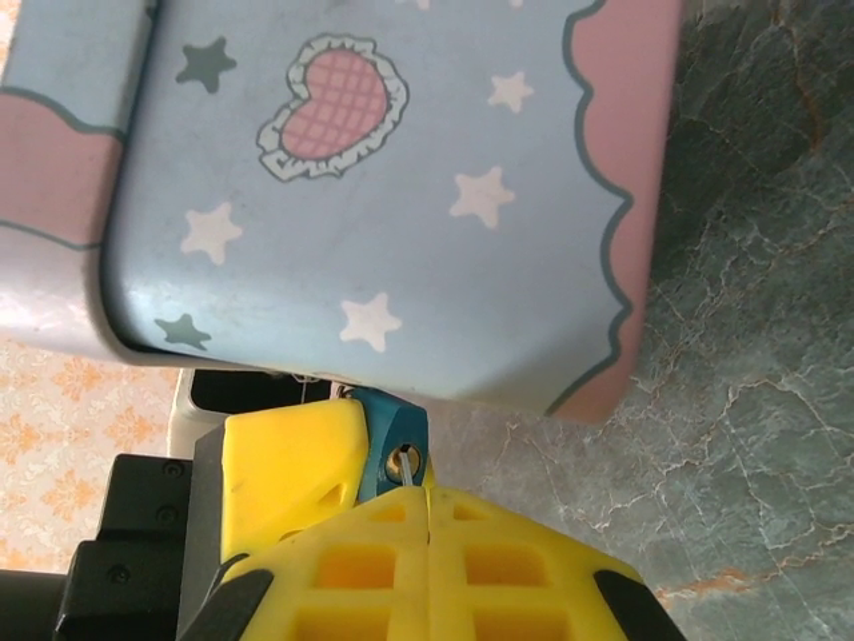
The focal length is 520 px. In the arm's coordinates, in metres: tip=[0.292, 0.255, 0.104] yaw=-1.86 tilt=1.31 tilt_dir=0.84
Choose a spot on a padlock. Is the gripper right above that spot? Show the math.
Padlock: pixel (395, 430)
Going straight down, the gripper lands at: (806, 465)
Gap right in the picture ~ -0.019 m
Gap up in the picture ~ 0.011 m
Picture right, in the arm's axes = (cos(yaw), sin(yaw)) = (cos(-1.86), sin(-1.86)) = (-0.285, -0.958)
Picture up, in the arm's axes = (-sin(yaw), cos(yaw)) = (0.958, -0.285)
Move = gap right * picture right + gap up * picture up = -0.019 * (-0.285, -0.958) + 0.011 * (0.958, -0.285) = (0.016, 0.015) m
Goal = tip + move = (0.292, 0.255) + (0.016, 0.015) = (0.308, 0.270) m
Length of the move = sqrt(0.016**2 + 0.015**2) = 0.022 m
Lined up (within 0.02 m)? 0.022 >= 0.02, so no
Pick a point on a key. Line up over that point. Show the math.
Key: pixel (407, 469)
Going straight down, the gripper lands at: (806, 465)
Gap right in the picture ~ -0.017 m
Gap up in the picture ~ 0.003 m
Picture right, in the arm's axes = (cos(yaw), sin(yaw)) = (cos(-1.86), sin(-1.86)) = (-0.285, -0.958)
Picture up, in the arm's axes = (-sin(yaw), cos(yaw)) = (0.958, -0.285)
Move = gap right * picture right + gap up * picture up = -0.017 * (-0.285, -0.958) + 0.003 * (0.958, -0.285) = (0.008, 0.015) m
Goal = tip + move = (0.292, 0.255) + (0.008, 0.015) = (0.300, 0.270) m
Length of the move = sqrt(0.008**2 + 0.015**2) = 0.017 m
Lined up to begin with (within 0.02 m)? 0.017 < 0.02, so yes
